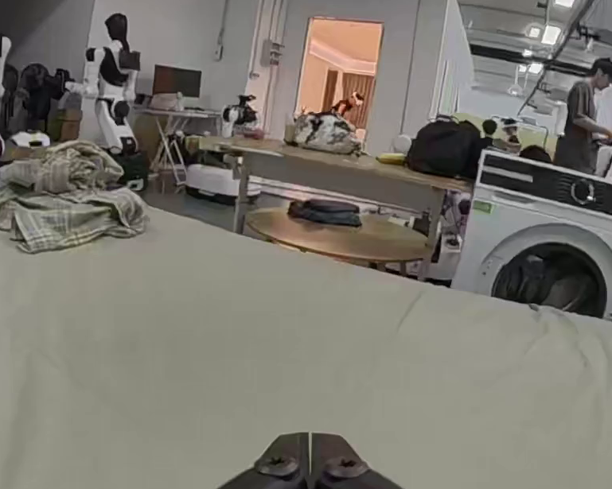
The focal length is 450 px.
How far is the spot at pixel [253, 167] from me, looking through this camera, in cm?
168 centimetres
distance the spot at pixel [253, 167] and the spot at pixel [492, 64]
Measure in cm.
709 centimetres
Depth of the spot at pixel [220, 195] from the viewer, in cm?
393 centimetres
Give me the range from the camera to the spot at pixel [54, 105]. Measure in cm.
427 centimetres
